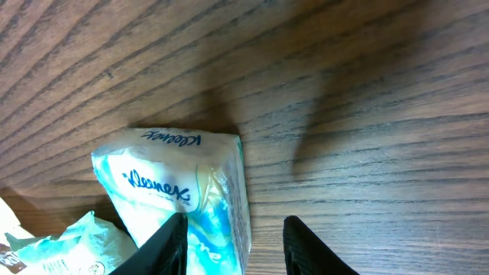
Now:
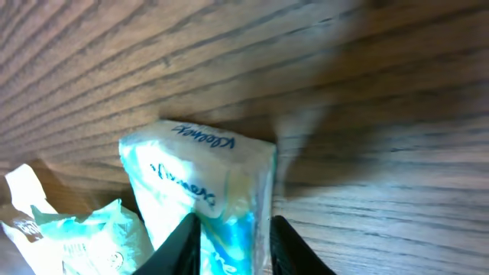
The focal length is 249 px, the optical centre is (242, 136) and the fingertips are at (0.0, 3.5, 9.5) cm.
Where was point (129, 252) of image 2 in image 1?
[109, 260]
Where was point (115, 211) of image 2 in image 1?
[89, 222]
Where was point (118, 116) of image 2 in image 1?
[77, 132]
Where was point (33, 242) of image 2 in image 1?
[16, 273]
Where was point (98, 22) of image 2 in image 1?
[38, 46]
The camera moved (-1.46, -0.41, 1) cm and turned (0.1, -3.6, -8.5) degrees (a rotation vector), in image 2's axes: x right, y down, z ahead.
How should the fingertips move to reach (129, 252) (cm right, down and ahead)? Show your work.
Same point in image 1: (109, 260)
Lens distortion: small
Corrected for the turn = (109, 260) rotated by (-0.1, 3.6, 8.5) degrees = (112, 237)
Parallax in x = 112 - 129 = -17 px
Pixels from centre = 112 - 242 = -130 px
Depth = (focal length · move right - pixels from centre · move ahead) / parallax = (249 · (-1.46) - (-130) · 1) / (-17) = (-363.54 - (-130)) / (-17) = -233.54 / (-17) = 13.7 cm
Right of the camera = (x - centre x) · depth / focal length = (129 - 242) · 13.7 / 249 = -6.2 cm
Down from the camera = (y - centre y) · depth / focal length = (252 - 136) · 13.7 / 249 = 6.4 cm
From the fingertips = (right, down, depth) - fingertips = (-6.2, 6.4, 13.7) - (0.0, 3.5, 9.5) = (-6.2, 2.9, 4.2) cm
Is that point where the fingertips would close? no
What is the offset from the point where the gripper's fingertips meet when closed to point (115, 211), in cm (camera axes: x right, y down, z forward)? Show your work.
Same point in image 1: (89, 222)
Lens distortion: small
Corrected for the turn = (89, 222) rotated by (-0.1, 3.6, 8.5) degrees = (99, 198)
Parallax in x = 99 - 115 = -16 px
Pixels from centre = 99 - 242 = -143 px
Depth = (focal length · move right - pixels from centre · move ahead) / parallax = (249 · (-1.46) - (-143) · 1) / (-16) = (-363.54 - (-143)) / (-16) = -220.54 / (-16) = 13.8 cm
Right of the camera = (x - centre x) · depth / focal length = (115 - 242) · 13.8 / 249 = -7.0 cm
Down from the camera = (y - centre y) · depth / focal length = (211 - 136) · 13.8 / 249 = 4.2 cm
From the fingertips = (right, down, depth) - fingertips = (-7.0, 4.2, 13.8) - (0.0, 3.5, 9.5) = (-7.0, 0.7, 4.3) cm
Is that point where the fingertips would close? no
